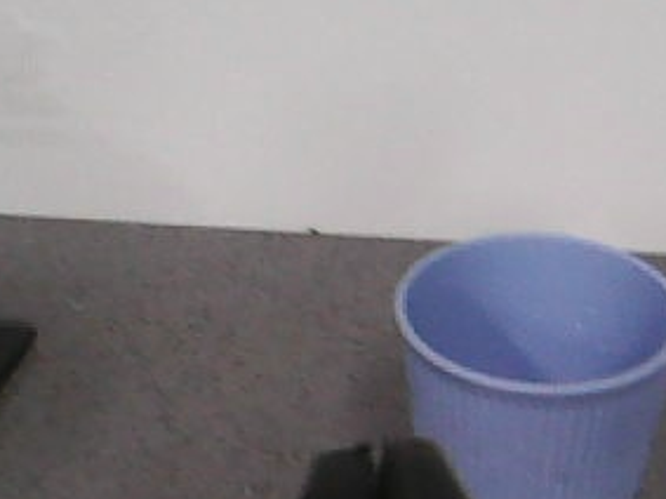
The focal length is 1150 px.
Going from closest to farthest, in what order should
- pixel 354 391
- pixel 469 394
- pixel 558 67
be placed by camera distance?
pixel 469 394, pixel 354 391, pixel 558 67

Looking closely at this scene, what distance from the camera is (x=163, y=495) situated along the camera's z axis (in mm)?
421

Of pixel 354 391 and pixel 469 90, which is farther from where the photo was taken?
pixel 469 90

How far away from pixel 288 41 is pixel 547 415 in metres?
0.294

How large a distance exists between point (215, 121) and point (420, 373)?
0.282 metres

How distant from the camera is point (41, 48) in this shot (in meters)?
0.560

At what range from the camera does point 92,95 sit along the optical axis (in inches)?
22.41

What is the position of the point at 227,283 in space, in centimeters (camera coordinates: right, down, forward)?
(-4.9, 1.6, 53.8)

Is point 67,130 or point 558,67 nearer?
point 558,67

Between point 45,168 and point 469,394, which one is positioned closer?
point 469,394

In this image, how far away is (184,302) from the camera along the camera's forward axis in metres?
0.526

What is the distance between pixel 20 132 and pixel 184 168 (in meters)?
0.084

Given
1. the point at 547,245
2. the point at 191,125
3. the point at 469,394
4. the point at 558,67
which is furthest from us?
the point at 191,125

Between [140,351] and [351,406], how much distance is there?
3.87 inches

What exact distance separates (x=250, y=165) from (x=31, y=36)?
0.121 m

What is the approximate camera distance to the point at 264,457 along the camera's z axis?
1.433 ft

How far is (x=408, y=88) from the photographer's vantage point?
54.5 centimetres

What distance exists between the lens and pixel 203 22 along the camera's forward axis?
0.542m

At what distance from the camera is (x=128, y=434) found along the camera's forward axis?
45.1 centimetres

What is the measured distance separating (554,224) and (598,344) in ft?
0.694

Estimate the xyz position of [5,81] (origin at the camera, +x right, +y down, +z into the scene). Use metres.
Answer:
(-0.160, -0.083, 0.571)

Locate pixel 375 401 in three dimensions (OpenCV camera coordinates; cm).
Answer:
(1.7, 6.1, 46.2)

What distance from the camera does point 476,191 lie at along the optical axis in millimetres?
566
